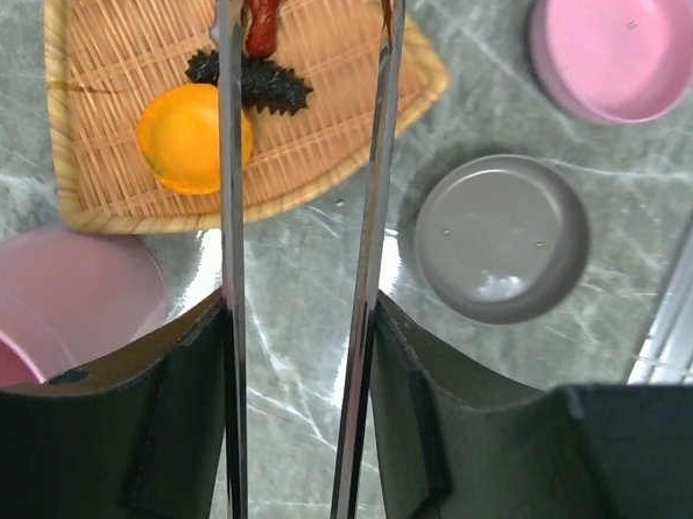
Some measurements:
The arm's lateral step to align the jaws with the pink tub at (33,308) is 3.9 in to the left.
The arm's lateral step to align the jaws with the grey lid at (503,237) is 5.1 in to the right.
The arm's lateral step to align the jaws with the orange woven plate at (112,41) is 4.6 in to the left.
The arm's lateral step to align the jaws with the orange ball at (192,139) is 2.7 in to the left.
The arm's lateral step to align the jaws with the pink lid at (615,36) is 7.8 in to the right.
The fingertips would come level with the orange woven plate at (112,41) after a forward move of 6.8 in.
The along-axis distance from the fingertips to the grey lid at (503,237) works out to 4.8 in.
